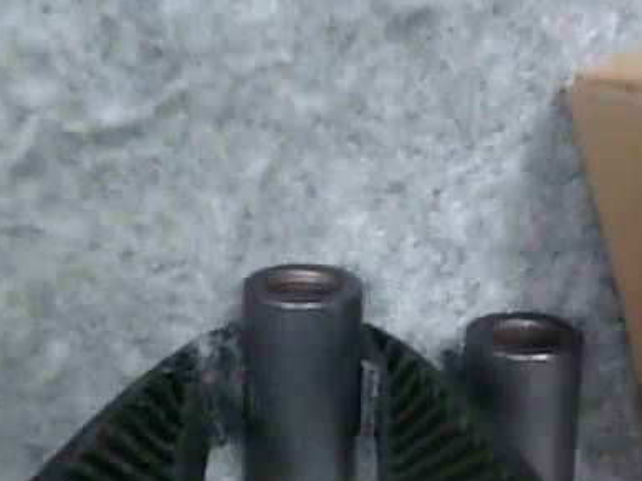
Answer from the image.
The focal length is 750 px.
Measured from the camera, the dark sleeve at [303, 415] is 0.12 m away.
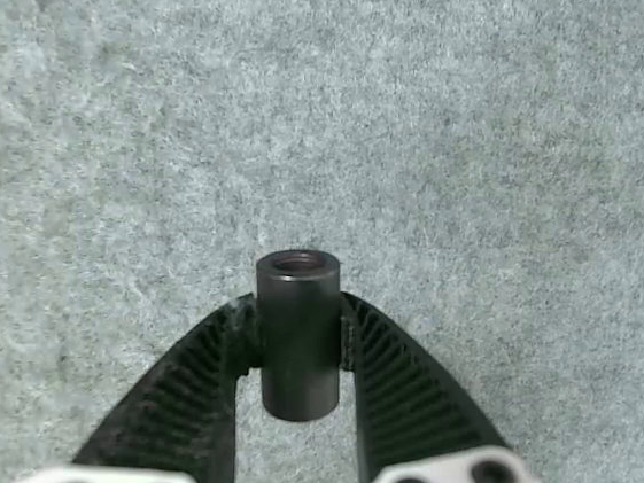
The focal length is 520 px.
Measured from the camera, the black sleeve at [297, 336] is 0.13 m away.
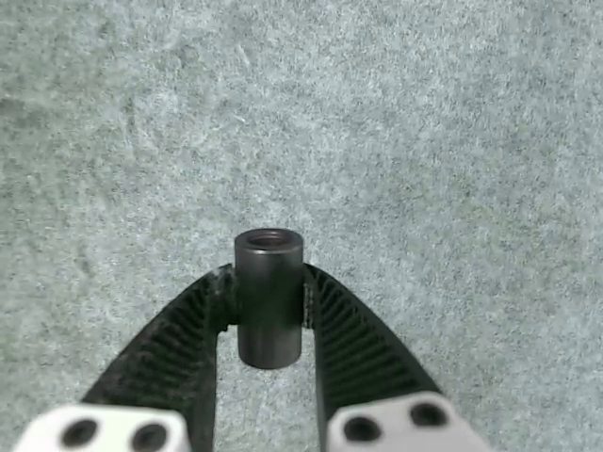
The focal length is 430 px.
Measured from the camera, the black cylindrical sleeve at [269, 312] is 0.12 m away.
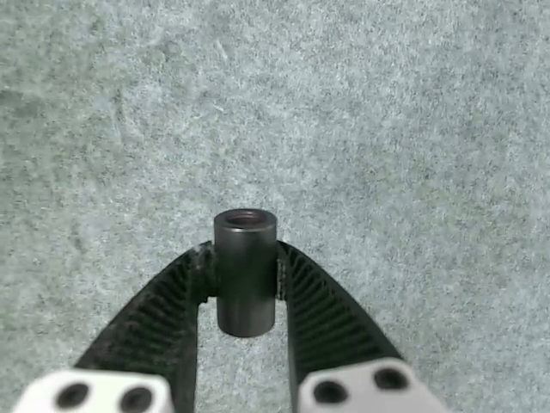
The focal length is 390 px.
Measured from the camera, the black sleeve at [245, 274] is 0.12 m away.
